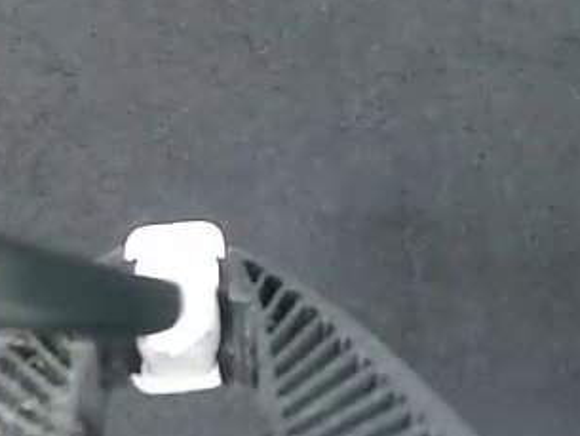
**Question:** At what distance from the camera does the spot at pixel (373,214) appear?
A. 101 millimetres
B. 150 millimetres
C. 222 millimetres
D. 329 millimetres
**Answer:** C

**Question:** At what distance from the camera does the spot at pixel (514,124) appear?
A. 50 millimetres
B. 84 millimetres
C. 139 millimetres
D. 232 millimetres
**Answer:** D

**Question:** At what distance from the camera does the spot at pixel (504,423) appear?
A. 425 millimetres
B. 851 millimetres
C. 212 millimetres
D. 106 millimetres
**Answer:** C

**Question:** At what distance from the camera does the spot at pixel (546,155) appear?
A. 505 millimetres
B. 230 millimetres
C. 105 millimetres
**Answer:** B

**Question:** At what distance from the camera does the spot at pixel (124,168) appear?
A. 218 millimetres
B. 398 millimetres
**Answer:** A

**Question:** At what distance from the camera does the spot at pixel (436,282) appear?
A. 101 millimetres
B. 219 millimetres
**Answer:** B

